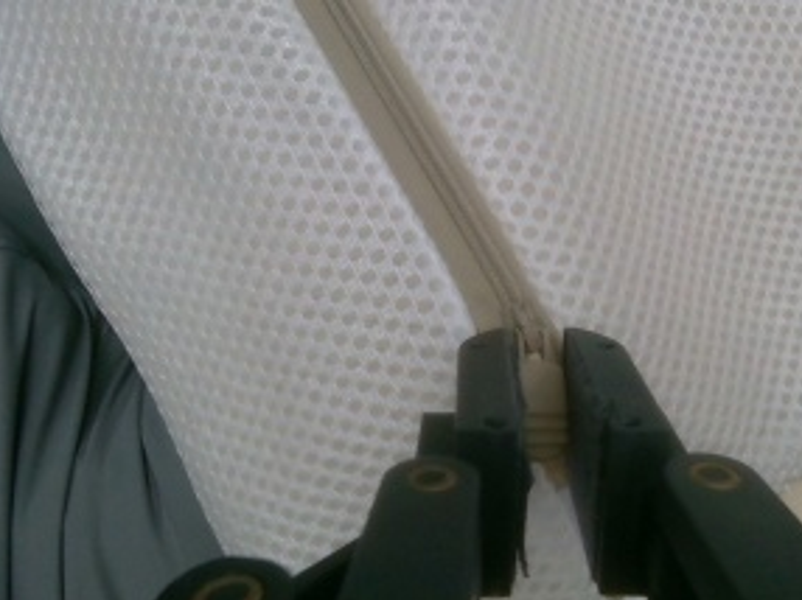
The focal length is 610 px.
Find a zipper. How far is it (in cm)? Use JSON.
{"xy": [405, 127], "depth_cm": 9.8}
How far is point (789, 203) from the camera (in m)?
0.142
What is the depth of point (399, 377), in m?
0.096
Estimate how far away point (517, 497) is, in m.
0.074
